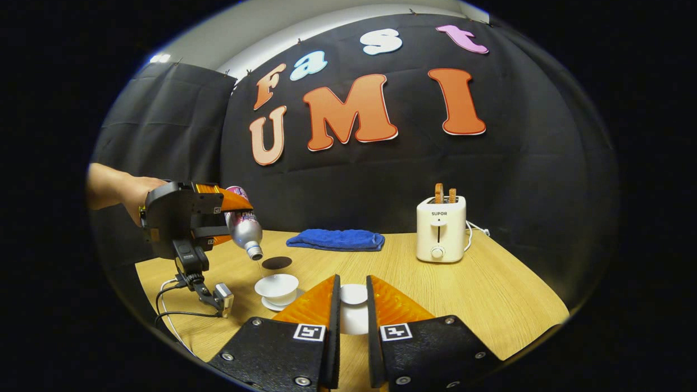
* **point (241, 293) or point (451, 190) in front:** Point (241, 293).
* **point (283, 197) depth (from camera):** 80.4 cm.
* **true distance point (399, 200) to point (343, 130):** 35.5 cm.
* **point-to-point distance point (294, 77)–point (451, 190):** 96.3 cm.
* **point (294, 77) distance to camera:** 73.8 cm.
* **depth reading for point (274, 143):** 80.0 cm.
* **point (343, 130) depth value:** 63.2 cm.
* **estimated 3D distance, point (241, 293) to point (283, 197):** 56.5 cm.
